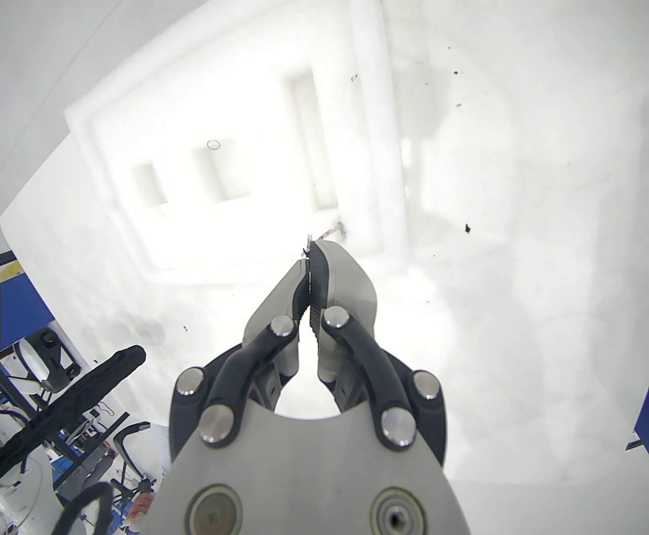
Okay, point column 463, row 301 versus point column 467, row 434: which one's closer to the camera? Tell me briefly.
Point column 463, row 301 is closest.
Say the depth of point column 63, row 265. (in inches) Roughly is fine. Tell me briefly.
I'd estimate 17 inches.
From the camera, how far is point column 455, row 258 (inches)? Roughly is fine. Tell me briefly.
About 8 inches from the camera.
Can you tell how far point column 296, row 160 is from the camera (inches)? Roughly is fine. Tell me briefly.
The depth is 7 inches.
Distance of point column 564, row 176 from the lens (inches)? Roughly is fine. Tell me briefly.
Estimated at 6 inches.
